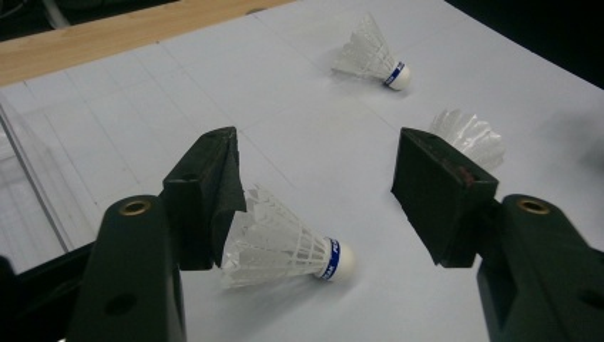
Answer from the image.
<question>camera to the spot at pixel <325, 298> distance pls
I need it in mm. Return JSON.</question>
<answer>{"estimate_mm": 197}</answer>
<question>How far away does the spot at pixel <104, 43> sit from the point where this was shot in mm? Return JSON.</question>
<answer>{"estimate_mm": 341}</answer>
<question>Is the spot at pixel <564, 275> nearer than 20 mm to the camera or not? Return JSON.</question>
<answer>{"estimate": false}</answer>
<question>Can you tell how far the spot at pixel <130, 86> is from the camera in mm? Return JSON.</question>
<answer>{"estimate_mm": 283}</answer>
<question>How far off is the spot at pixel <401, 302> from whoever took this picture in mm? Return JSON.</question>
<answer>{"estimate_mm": 202}</answer>
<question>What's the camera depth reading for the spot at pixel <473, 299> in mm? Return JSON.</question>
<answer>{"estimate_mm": 209}</answer>
